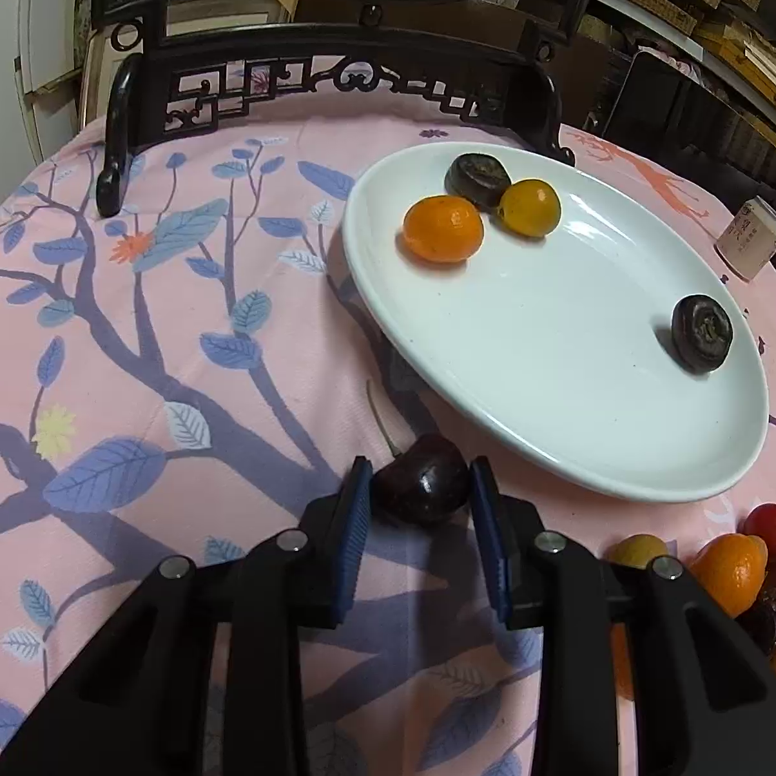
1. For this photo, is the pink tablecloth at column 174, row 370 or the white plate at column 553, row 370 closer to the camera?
The pink tablecloth.
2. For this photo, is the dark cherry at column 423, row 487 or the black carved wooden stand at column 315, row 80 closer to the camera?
The dark cherry.
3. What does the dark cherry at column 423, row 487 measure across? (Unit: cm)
About 3.0cm.
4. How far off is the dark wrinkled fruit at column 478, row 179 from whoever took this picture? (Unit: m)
About 0.218m.
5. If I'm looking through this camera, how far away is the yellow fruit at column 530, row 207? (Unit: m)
About 0.208m.
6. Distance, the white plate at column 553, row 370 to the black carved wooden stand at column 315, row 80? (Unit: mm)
About 271mm.
